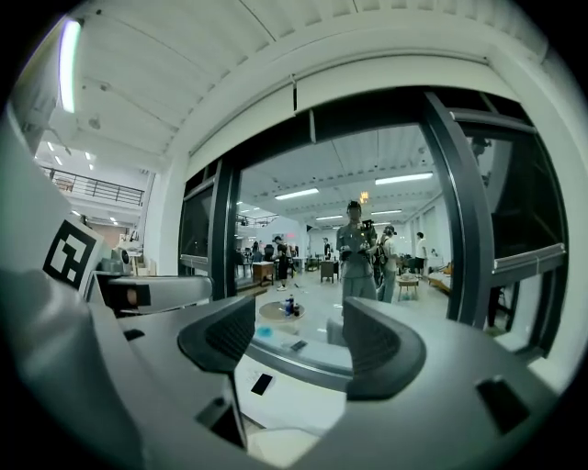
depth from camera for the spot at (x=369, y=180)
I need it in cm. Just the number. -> 277.8
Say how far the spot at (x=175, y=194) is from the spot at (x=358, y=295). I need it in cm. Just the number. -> 256.6
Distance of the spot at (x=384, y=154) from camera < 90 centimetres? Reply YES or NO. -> NO
